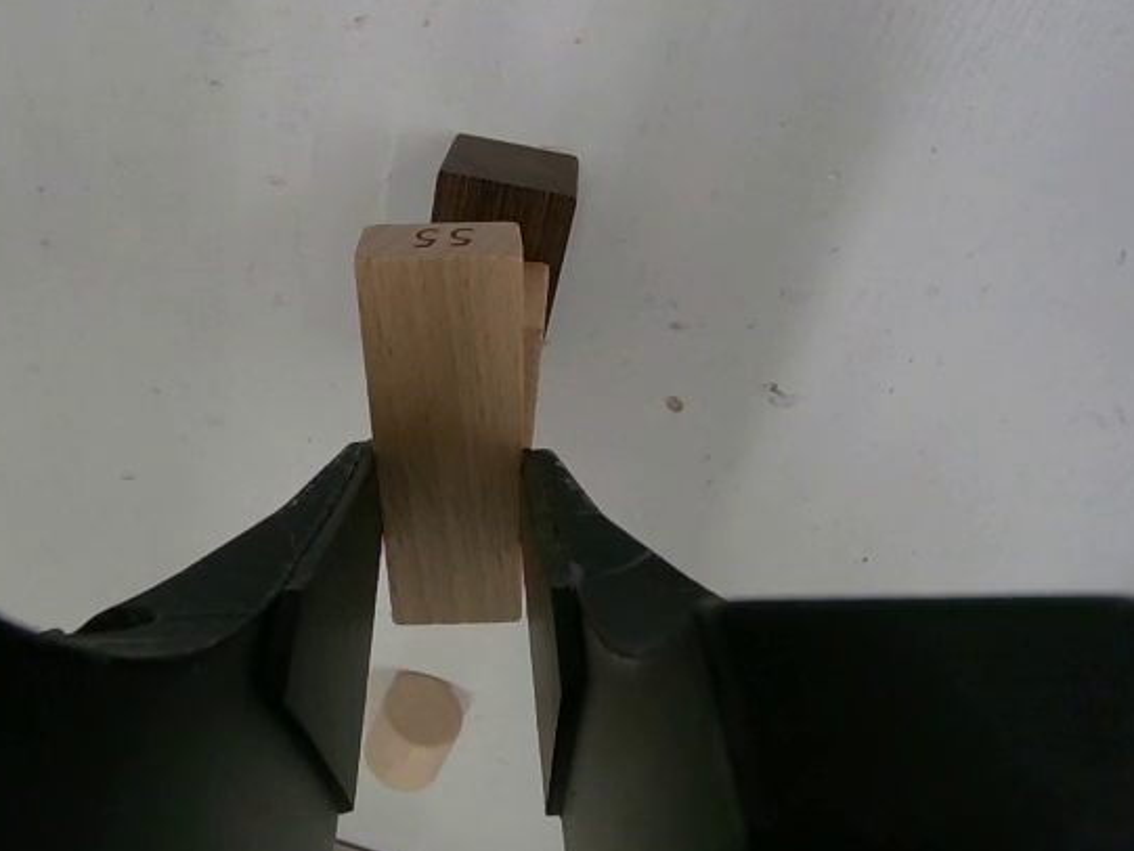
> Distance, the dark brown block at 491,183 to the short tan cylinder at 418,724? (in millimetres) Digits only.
198
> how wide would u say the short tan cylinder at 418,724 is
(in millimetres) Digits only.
27
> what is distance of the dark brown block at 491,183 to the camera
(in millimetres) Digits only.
169
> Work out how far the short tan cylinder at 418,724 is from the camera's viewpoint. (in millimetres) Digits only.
282
